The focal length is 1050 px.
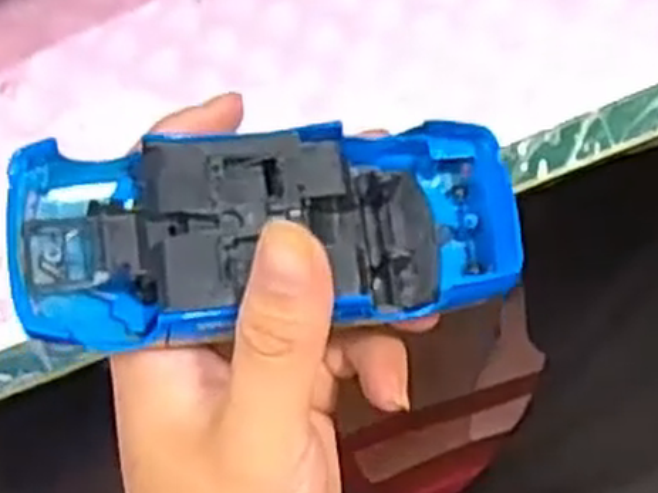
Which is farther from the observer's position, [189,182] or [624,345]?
[624,345]

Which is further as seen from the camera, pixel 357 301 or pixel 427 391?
pixel 427 391

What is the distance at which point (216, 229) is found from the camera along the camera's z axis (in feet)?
0.872

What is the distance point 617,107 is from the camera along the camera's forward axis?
0.351m

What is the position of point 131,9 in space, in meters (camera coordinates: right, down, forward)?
(-0.069, -0.083, 0.369)

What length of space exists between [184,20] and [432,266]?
0.444 feet

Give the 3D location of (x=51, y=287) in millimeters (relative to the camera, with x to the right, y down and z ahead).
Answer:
(-73, 11, 274)

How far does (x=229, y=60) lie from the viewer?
1.196ft

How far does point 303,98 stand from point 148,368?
0.401ft

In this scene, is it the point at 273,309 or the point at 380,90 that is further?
the point at 380,90

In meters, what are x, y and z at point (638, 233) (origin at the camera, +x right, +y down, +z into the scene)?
(0.137, -0.006, 0.470)

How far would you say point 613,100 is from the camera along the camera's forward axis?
0.351 metres

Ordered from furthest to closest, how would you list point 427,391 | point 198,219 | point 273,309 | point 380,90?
1. point 427,391
2. point 380,90
3. point 198,219
4. point 273,309

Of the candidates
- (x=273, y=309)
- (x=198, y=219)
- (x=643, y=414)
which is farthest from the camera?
(x=643, y=414)

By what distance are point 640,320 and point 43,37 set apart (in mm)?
280

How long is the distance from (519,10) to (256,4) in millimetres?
89

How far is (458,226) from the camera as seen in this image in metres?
0.300

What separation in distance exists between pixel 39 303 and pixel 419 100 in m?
0.151

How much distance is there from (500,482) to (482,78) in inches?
8.09

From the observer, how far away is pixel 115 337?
271mm

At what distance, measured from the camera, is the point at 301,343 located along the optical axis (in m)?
0.246

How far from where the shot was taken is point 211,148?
0.273 metres

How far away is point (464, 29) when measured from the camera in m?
0.359
